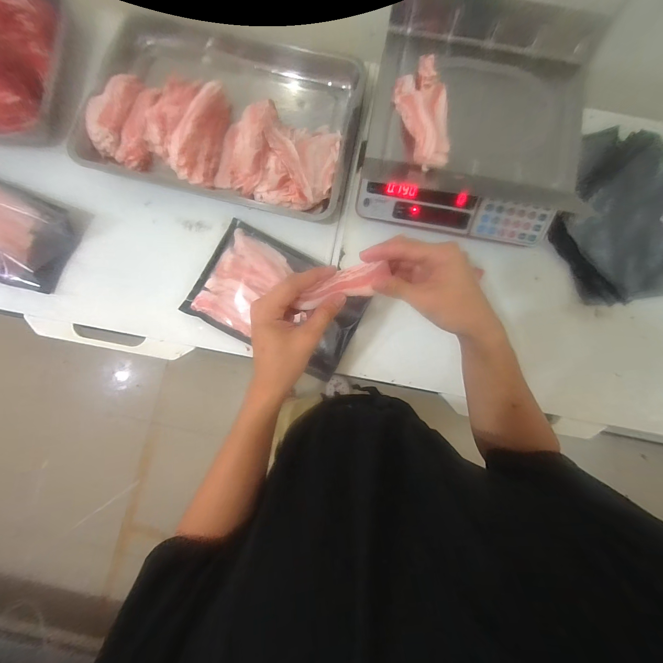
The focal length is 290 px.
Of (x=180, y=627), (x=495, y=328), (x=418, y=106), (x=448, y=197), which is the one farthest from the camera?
(x=448, y=197)

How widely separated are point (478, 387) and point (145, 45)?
34.30 inches

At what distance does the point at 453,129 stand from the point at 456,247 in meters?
0.34

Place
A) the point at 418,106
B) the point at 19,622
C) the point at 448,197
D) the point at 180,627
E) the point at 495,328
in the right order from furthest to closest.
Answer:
1. the point at 19,622
2. the point at 448,197
3. the point at 418,106
4. the point at 495,328
5. the point at 180,627

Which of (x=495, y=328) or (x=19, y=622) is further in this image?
(x=19, y=622)

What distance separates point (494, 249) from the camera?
541mm

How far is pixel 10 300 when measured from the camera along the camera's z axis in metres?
0.53

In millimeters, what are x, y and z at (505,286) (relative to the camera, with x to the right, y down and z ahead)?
(331, -86, 562)

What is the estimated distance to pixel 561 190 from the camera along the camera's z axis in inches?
19.27

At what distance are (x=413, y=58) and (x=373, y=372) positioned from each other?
1.779 feet

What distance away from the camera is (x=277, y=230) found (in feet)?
1.88

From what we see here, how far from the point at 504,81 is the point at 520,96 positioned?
0.04 metres

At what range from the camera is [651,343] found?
21.67 inches

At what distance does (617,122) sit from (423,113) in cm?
46.7

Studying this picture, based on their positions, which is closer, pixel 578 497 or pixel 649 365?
pixel 578 497

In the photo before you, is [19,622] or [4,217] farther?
[19,622]

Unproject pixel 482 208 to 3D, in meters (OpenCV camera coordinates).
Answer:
(0.261, -0.213, 0.511)

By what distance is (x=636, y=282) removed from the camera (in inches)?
22.05

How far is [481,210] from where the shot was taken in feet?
1.68

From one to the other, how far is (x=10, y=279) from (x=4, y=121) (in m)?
0.28

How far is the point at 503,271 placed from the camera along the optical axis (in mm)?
556

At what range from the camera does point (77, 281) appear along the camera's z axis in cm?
54.3

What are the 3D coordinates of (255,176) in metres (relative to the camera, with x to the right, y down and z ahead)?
(-0.136, -0.276, 0.526)
